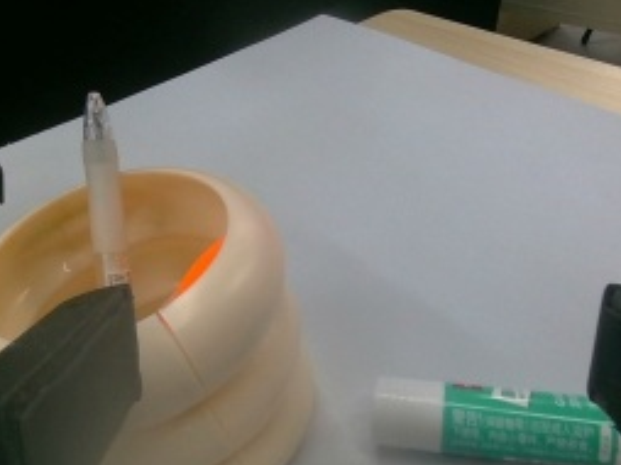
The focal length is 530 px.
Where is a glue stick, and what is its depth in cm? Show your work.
Position in the image: (455, 419)
Opposite edges: (508, 458), (516, 390)
Size in the image = sqrt((516 - 508)^2 + (458 - 390)^2) = 68 px
Physical size: about 2.3 cm
Distance from the camera = focal length * physical size / size in the image = 530 * 2.3 / 68 = 17.9 cm
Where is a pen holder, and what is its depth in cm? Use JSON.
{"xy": [211, 434], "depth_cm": 15.8}
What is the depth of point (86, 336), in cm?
7.7
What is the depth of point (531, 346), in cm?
22.8
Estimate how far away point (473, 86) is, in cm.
39.7
